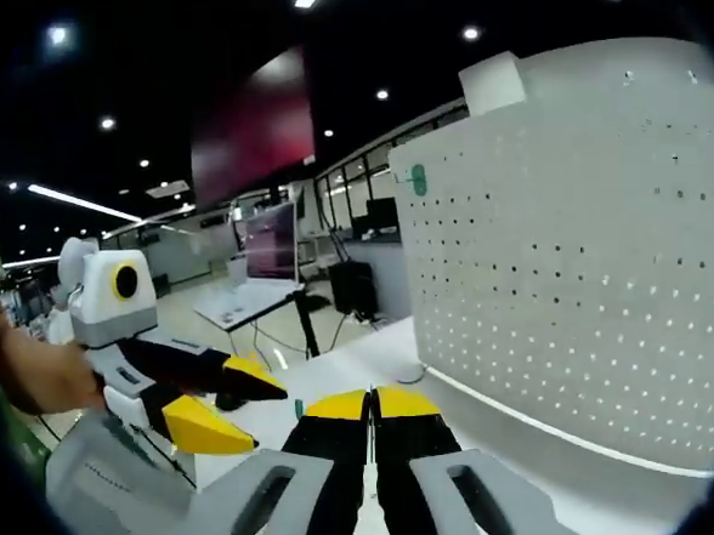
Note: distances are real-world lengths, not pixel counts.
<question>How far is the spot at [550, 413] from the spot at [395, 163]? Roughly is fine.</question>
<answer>40 cm.</answer>
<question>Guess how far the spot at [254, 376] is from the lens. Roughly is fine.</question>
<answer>15 cm.</answer>
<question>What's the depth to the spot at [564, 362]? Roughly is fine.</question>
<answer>19 cm.</answer>
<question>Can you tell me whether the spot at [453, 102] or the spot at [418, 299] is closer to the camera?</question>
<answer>The spot at [418, 299].</answer>
